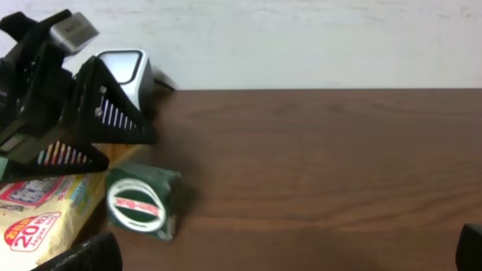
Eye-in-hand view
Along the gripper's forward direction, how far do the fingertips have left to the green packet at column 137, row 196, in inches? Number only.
6.5
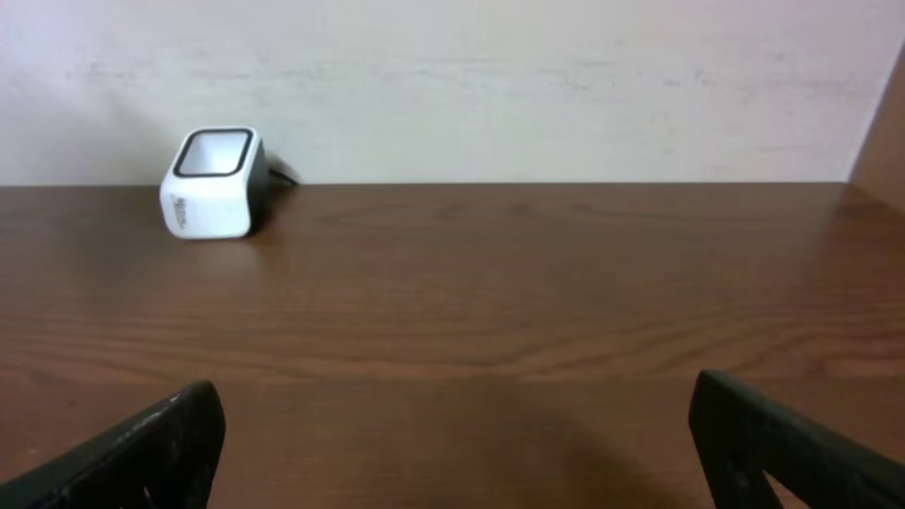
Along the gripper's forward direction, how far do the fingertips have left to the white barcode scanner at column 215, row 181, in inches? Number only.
14.7
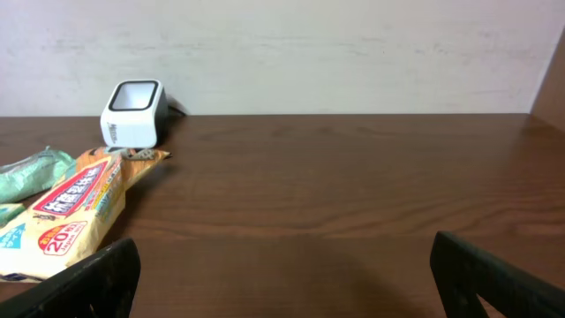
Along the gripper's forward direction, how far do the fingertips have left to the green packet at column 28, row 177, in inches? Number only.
9.9
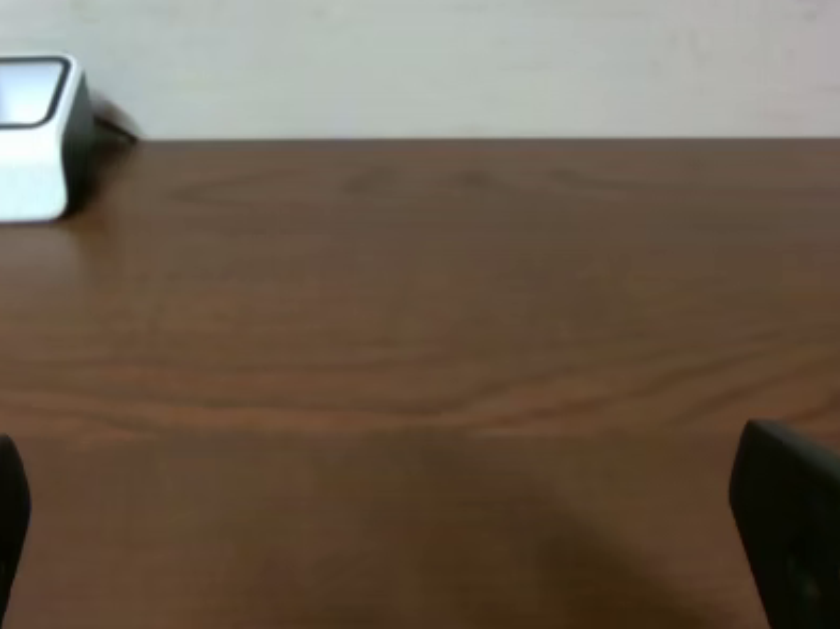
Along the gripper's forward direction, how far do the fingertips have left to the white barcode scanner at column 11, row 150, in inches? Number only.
14.5
